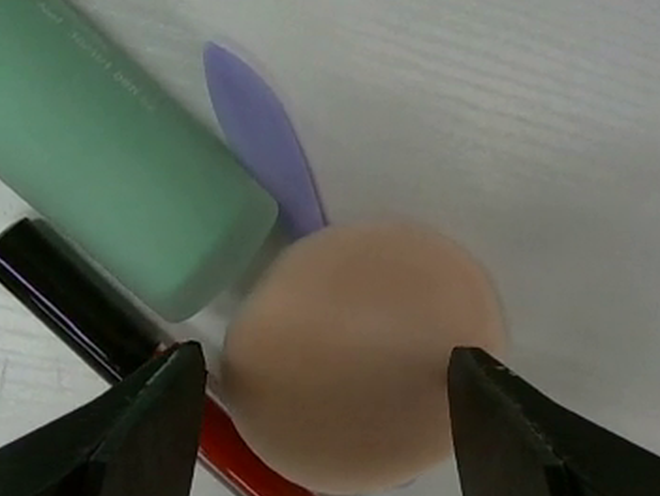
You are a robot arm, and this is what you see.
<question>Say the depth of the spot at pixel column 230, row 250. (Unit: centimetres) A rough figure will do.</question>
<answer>13</answer>
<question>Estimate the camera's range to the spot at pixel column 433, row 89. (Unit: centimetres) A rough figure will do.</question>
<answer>15</answer>
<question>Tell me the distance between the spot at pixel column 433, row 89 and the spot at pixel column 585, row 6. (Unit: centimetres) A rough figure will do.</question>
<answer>3</answer>
